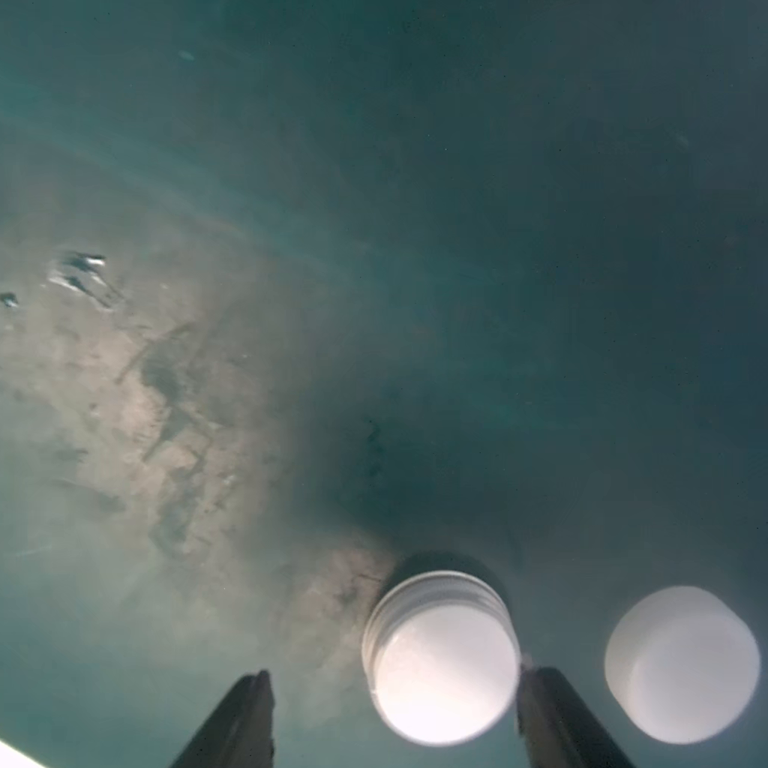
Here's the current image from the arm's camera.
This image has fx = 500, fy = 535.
Question: check: width of the white screw cap < 4 inches?
Answer: yep

Question: Camera distance of the white screw cap?
Answer: 4.8 inches

